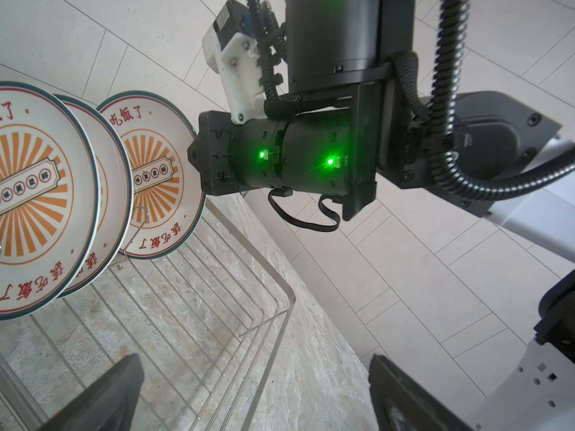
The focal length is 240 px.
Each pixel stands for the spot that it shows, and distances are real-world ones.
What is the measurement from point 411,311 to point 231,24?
2.395 ft

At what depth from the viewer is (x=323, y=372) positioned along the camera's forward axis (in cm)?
50.3

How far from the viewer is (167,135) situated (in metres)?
0.302

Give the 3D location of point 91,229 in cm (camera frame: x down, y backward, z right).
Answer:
(1.0, -16.4, -15.0)

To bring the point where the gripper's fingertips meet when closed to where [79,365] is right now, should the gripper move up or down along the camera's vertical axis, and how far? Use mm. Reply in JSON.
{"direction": "down", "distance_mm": 84}

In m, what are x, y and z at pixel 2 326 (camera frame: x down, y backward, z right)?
(0.095, -0.181, -0.263)

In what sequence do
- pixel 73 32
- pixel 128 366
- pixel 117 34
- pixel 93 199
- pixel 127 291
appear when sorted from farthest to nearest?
pixel 117 34 → pixel 73 32 → pixel 127 291 → pixel 93 199 → pixel 128 366

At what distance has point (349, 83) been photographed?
15.3 centimetres

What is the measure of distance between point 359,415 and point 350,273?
1.128 ft

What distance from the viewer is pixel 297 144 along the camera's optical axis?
0.579 ft

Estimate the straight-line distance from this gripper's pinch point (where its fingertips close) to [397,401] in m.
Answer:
0.049

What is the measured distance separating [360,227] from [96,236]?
0.679 metres

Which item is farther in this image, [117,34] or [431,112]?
[117,34]

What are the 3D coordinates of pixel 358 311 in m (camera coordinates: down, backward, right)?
(0.272, -0.743, 0.207)

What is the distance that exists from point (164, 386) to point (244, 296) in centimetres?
23.1

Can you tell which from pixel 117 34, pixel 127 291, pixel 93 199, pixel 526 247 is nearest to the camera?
pixel 93 199

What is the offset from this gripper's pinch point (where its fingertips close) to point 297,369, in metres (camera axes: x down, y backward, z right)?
(0.216, -0.356, 0.030)

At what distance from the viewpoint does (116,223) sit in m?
0.199

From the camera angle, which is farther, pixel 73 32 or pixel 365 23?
pixel 73 32

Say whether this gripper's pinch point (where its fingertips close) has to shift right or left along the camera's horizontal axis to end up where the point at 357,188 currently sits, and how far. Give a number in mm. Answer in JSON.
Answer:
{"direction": "right", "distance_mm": 59}

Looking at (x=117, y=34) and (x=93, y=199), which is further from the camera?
(x=117, y=34)

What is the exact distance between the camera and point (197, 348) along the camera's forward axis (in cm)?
31.7

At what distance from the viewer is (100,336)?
0.237 m

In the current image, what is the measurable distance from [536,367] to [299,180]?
32.7 centimetres

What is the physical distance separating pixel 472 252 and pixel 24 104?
0.831m

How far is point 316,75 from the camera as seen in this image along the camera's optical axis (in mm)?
153

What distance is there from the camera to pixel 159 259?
0.376 m
